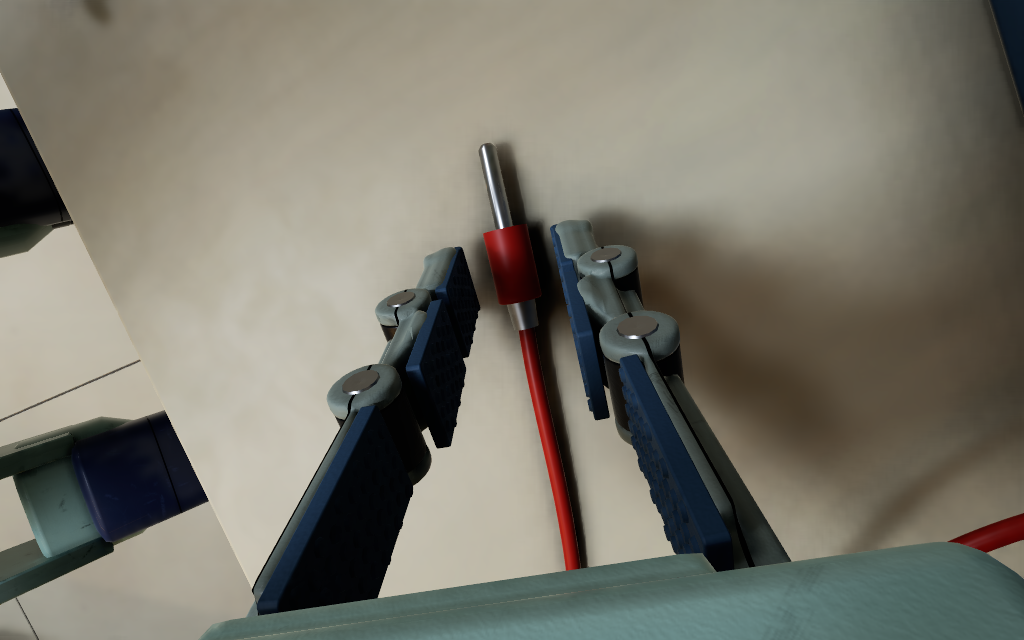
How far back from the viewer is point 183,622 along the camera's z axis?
1142 millimetres

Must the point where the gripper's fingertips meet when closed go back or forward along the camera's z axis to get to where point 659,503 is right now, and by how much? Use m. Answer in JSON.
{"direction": "back", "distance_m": 0.075}

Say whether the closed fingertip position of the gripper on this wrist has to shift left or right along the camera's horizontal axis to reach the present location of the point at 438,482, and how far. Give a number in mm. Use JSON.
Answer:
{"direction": "left", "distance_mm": 30}

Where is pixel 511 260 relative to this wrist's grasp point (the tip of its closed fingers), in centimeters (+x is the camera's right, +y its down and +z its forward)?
(-0.1, -1.2, 1.8)

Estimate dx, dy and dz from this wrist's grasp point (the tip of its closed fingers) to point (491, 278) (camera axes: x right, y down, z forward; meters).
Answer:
(-0.008, -0.008, 0.035)

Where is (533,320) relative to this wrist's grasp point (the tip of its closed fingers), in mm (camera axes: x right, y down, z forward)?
(7, 8, 25)

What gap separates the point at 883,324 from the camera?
194 millimetres

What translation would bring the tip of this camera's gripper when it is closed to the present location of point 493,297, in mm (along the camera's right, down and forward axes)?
(-7, -1, 36)

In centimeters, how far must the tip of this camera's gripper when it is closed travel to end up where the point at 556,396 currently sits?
5.7

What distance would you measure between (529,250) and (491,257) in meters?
0.01

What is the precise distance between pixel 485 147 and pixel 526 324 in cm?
6.2

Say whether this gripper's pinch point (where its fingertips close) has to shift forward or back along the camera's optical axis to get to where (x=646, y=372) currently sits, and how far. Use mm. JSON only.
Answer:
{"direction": "back", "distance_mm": 71}

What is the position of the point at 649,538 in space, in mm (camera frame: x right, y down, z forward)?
(54, 85, 214)

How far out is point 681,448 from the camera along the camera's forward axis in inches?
3.18

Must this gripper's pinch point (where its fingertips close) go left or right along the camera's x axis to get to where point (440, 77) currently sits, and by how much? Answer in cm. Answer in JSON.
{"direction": "left", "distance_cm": 2.6}

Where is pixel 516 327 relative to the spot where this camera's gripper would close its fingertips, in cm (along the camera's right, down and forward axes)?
(0.1, 1.1, 2.6)

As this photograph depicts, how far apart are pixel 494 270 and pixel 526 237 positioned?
0.052 ft

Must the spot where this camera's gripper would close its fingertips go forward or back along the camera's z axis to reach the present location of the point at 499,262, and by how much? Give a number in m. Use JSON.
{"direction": "forward", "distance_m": 0.019}

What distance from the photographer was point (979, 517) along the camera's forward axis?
0.20 meters

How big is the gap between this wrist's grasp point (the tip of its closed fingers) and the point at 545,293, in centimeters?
3.6
